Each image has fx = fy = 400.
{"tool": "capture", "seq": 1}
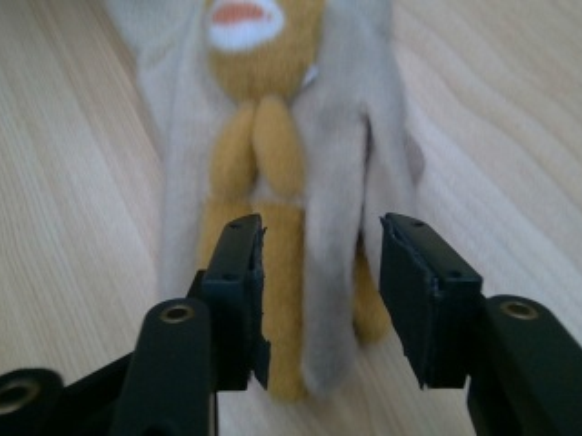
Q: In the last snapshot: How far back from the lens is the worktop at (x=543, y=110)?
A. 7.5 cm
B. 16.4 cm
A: B. 16.4 cm
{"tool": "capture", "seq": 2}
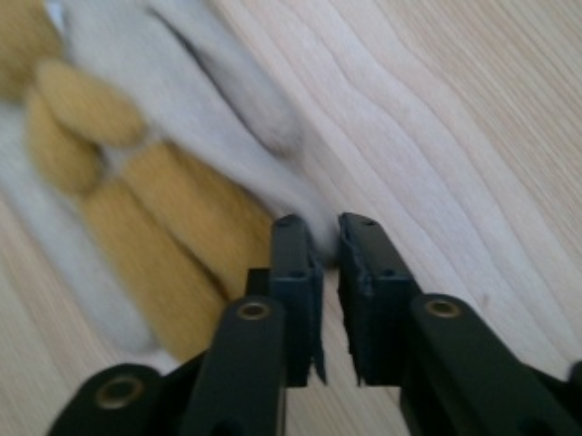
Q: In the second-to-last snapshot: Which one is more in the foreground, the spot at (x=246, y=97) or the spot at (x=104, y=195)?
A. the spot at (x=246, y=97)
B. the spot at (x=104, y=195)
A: A. the spot at (x=246, y=97)
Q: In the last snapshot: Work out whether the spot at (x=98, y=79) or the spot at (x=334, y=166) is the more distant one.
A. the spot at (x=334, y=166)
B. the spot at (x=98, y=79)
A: A. the spot at (x=334, y=166)
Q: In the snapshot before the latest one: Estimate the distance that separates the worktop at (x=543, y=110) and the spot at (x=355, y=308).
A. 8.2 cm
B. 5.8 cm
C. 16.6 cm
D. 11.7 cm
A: D. 11.7 cm
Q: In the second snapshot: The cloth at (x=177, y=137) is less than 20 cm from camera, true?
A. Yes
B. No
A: A. Yes
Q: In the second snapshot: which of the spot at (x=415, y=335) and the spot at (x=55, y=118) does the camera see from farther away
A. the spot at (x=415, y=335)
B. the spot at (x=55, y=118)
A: B. the spot at (x=55, y=118)
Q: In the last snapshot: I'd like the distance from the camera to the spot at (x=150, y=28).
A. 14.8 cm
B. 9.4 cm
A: B. 9.4 cm
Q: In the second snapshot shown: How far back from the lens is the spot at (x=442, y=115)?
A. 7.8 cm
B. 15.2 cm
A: B. 15.2 cm
